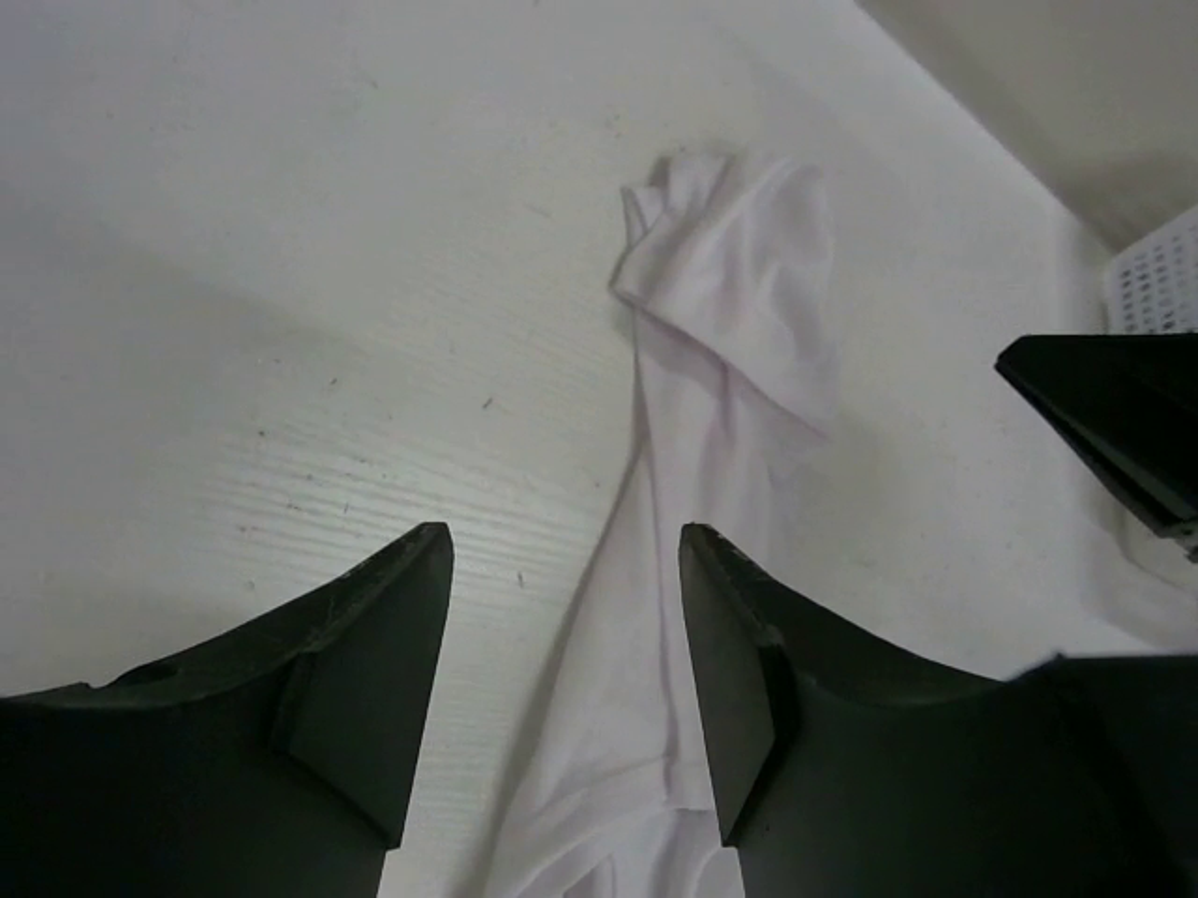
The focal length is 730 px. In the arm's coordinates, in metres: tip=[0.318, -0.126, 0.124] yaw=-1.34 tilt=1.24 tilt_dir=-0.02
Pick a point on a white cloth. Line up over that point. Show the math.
White cloth: at (721, 275)
Going straight down, the gripper lands at: (374, 586)
Offset right in the image ≈ 0.129 m
Offset up in the image ≈ 0.137 m
Image right, in the arm's axes = (cos(yaw), sin(yaw)) = (cos(-1.34), sin(-1.34)) = (0.229, -0.973)
Image up, in the arm's axes = (-sin(yaw), cos(yaw)) = (0.973, 0.229)
Move = offset right * image right + offset up * image up = 0.129 * (0.229, -0.973) + 0.137 * (0.973, 0.229) = (0.163, -0.094) m
New position = tip + move = (0.318, -0.126) + (0.163, -0.094) = (0.481, -0.220) m
Distance to move = sqrt(0.163^2 + (-0.094)^2) = 0.188 m
Lined up to begin with (within 0.02 m)? 0.188 >= 0.02, so no
